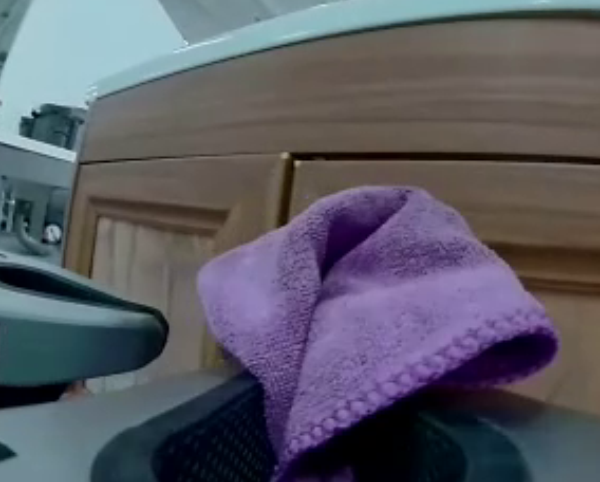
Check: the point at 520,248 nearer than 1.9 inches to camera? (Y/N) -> N
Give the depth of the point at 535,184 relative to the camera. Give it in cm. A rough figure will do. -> 11 centimetres
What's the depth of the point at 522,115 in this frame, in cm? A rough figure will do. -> 11 centimetres
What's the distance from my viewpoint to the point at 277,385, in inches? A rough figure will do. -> 3 inches
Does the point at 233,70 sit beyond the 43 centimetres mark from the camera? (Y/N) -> N
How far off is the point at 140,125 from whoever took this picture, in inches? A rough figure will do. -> 10 inches
